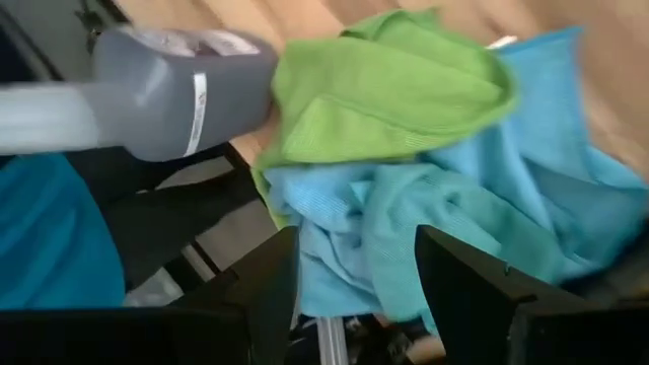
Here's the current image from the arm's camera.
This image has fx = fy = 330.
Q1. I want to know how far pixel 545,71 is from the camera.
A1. 21.3 cm

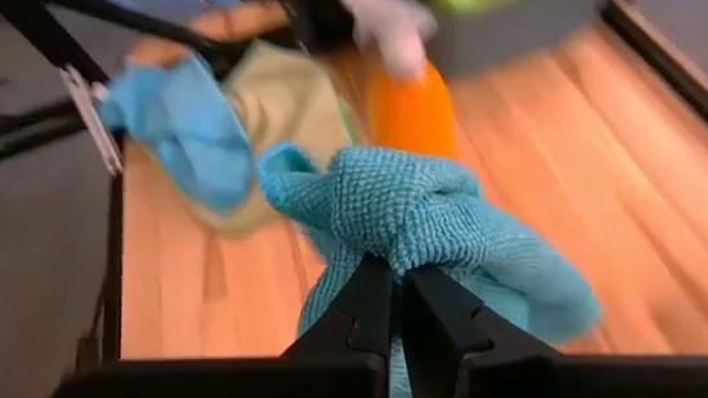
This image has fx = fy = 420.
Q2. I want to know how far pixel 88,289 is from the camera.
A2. 156.9 cm

